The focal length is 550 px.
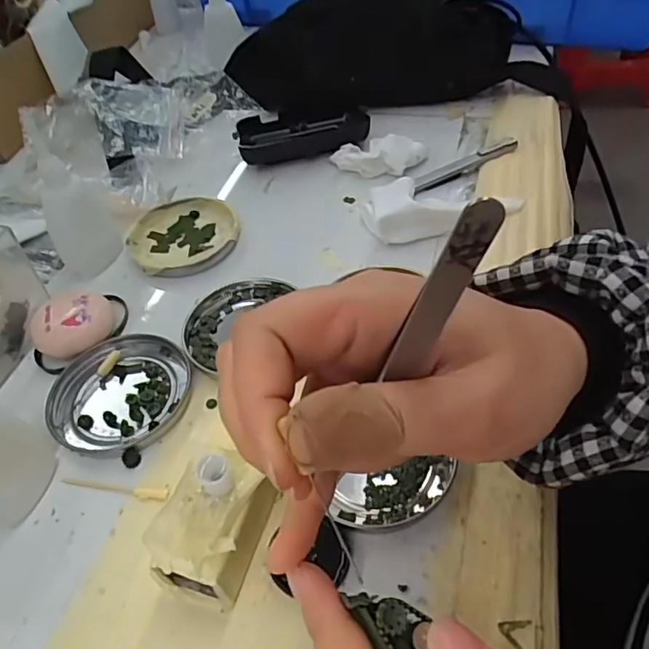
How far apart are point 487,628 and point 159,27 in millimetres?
752

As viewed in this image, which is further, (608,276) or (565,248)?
(565,248)

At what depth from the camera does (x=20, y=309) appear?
339 millimetres

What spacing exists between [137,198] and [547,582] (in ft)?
1.170

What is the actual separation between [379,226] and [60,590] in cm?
27.5

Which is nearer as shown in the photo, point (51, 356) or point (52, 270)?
point (51, 356)

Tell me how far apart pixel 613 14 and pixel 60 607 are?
61.3 cm

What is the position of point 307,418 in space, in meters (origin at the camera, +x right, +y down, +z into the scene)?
(-0.004, 0.023, 0.133)

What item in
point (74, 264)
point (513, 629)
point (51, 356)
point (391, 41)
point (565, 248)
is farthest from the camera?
point (391, 41)

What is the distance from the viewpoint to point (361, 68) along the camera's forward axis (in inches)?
21.95

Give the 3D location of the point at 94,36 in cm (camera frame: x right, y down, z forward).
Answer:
(-27.3, -34.3, 65.9)

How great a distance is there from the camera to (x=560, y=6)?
1.766ft

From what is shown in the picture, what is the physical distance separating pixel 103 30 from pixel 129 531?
615mm

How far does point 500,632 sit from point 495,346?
133mm

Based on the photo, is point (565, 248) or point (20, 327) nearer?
point (565, 248)

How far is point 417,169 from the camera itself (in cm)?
43.9

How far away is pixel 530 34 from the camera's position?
0.543 metres

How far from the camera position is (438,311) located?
14.3cm

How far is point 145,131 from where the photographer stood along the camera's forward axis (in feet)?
1.605

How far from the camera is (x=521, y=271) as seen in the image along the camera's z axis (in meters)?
0.219

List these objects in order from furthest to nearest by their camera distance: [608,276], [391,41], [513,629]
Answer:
1. [391,41]
2. [513,629]
3. [608,276]

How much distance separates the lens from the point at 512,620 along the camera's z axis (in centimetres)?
22.4

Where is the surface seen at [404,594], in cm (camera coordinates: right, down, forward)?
(3.4, 11.4, 23.5)
